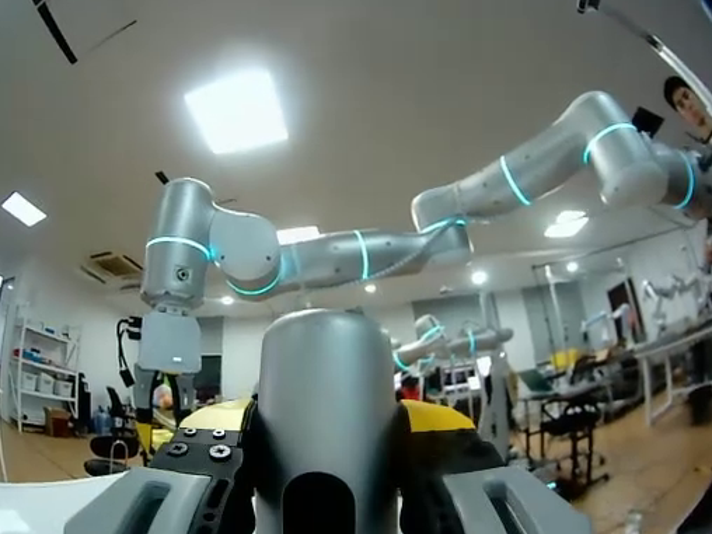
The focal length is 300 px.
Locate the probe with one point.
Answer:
(327, 419)

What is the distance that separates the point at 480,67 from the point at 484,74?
7.0 cm

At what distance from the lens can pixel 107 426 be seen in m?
3.027

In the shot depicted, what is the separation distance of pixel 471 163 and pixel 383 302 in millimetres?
3293

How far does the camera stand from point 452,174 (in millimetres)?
2522

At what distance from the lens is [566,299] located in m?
4.321

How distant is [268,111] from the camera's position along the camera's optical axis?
1689 mm

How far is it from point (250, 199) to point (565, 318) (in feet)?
16.718

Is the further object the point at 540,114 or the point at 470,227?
the point at 470,227

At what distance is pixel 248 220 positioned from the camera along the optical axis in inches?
16.06

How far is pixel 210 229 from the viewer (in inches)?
15.18

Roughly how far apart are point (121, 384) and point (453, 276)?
618.4 cm

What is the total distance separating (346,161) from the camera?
2310 millimetres

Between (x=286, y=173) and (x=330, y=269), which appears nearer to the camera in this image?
(x=330, y=269)

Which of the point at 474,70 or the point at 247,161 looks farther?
the point at 247,161

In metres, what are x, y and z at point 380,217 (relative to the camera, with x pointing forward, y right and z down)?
(3.058, 0.258, -0.510)

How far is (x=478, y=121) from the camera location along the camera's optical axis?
77.16 inches

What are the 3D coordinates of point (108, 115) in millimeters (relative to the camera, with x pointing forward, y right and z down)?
(1350, -1728, -1117)
